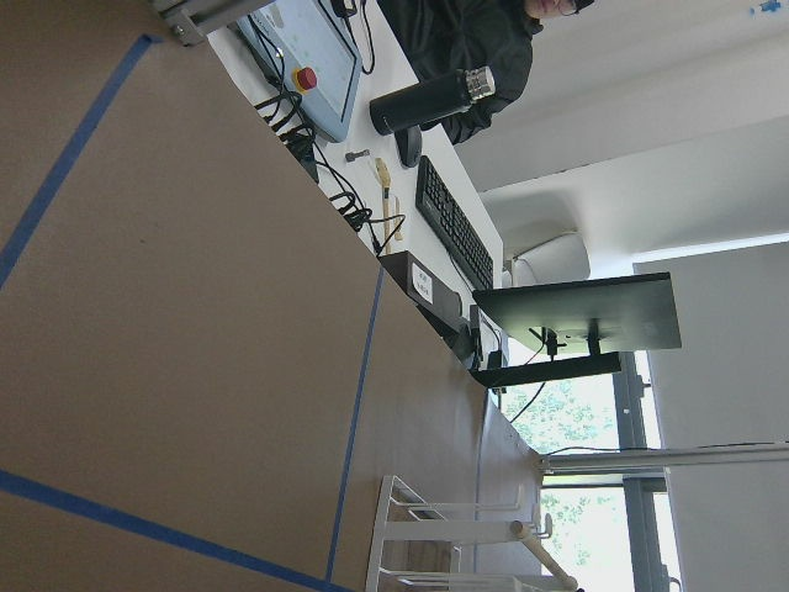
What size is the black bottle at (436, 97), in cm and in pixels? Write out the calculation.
Actual size ≈ 22.7 cm
Opposite edges: (373, 119), (492, 79)
Size in the image = √((492 - 373)² + (119 - 79)²) = 126 px
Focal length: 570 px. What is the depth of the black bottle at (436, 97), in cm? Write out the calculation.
Distance = focal length · actual size / size in the image = 570 · 22.7 / 126 = 102.7 cm
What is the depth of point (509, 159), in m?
2.391
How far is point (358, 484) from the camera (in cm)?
64.1
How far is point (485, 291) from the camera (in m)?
1.005
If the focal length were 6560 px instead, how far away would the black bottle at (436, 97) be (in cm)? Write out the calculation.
Distance = focal length · actual size / size in the image = 6560 · 22.7 / 126 = 1181.8 cm
